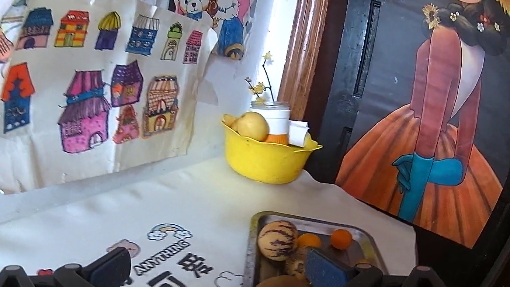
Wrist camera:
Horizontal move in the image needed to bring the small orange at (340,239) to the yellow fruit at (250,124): left.
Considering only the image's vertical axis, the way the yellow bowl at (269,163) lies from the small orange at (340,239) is up.
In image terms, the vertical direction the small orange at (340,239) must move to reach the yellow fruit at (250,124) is up.
